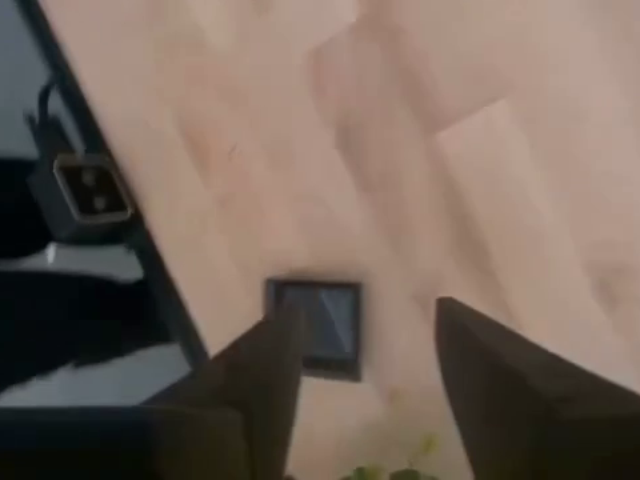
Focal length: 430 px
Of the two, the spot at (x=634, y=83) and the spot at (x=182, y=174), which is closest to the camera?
the spot at (x=634, y=83)
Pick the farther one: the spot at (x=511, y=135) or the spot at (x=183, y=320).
the spot at (x=183, y=320)
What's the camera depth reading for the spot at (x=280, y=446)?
about 8.0 centimetres
